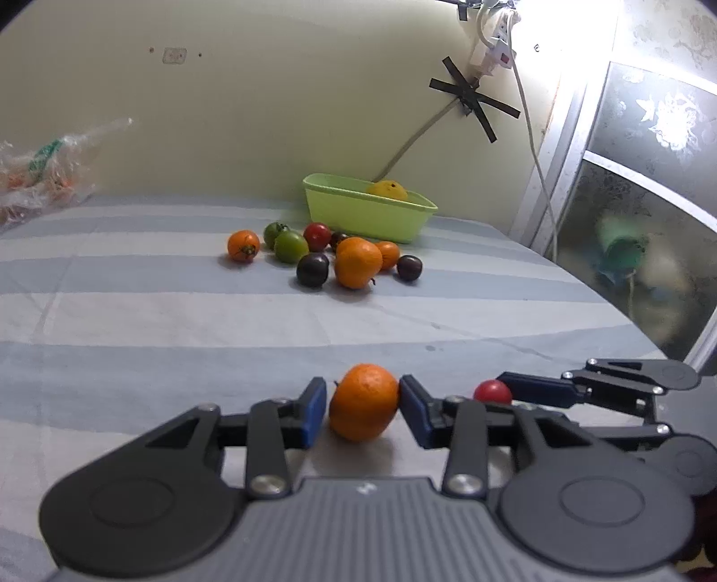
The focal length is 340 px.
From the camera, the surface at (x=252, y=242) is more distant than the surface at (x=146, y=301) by 7 cm.
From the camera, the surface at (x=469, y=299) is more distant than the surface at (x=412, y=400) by 20 cm.
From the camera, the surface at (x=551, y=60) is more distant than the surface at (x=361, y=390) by 37 cm.
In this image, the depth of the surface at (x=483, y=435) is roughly 8 cm.
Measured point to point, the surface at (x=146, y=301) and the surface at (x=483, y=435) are 23 cm apart.
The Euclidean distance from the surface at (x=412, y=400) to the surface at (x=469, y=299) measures 22 cm.
